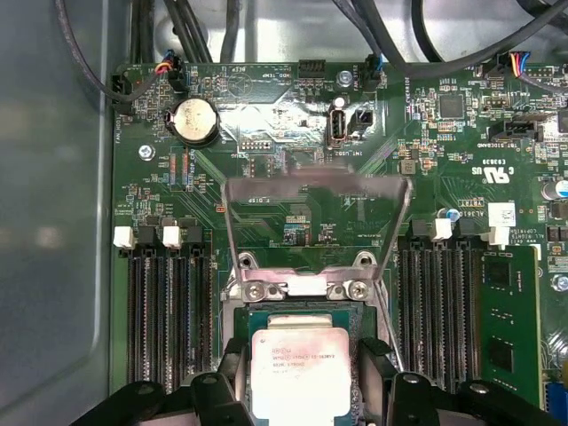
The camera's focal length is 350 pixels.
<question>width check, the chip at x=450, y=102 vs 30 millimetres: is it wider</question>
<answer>No.</answer>
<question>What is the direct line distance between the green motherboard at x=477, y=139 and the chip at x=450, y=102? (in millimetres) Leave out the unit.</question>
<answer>22</answer>
